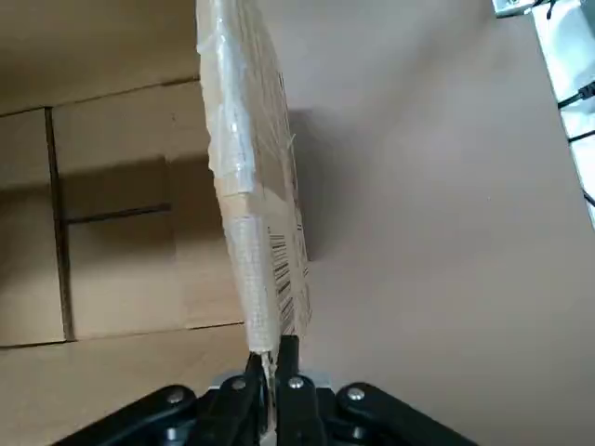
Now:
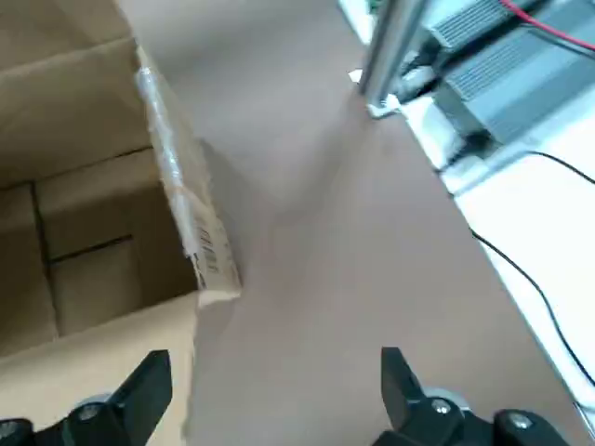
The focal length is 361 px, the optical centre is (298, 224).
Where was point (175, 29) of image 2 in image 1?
out of view
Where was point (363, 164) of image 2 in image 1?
[464, 76]
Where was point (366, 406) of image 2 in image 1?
[399, 366]
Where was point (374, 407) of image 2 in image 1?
[407, 369]
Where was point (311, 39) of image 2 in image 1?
out of view
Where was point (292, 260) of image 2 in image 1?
[347, 178]
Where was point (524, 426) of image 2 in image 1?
on the gripper
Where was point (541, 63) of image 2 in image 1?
out of view
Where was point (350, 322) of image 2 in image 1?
[401, 267]
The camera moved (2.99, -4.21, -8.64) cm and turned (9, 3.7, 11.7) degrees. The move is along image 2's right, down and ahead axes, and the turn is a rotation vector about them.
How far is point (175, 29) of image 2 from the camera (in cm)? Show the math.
Same point in image 1: out of view, so can't triangulate
Estimated depth ≈ 53.1 cm
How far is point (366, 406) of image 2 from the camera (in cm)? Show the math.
Same point in image 1: (399, 366)
Lens distortion: small
With the camera's turn undone = (399, 366) rotated by (-9, -3.7, -11.7) degrees = (415, 409)
Shift in x = 415 - 366 = 49 px
Pixels from centre = 415 - 298 = 117 px
Depth = (focal length * move right - pixels from centre * move ahead) / shift = (361 * 2.99 - 117 * (-8.64)) / 49 = (1079.39 - (-1010.88)) / 49 = 2090.27 / 49 = 42.7 cm
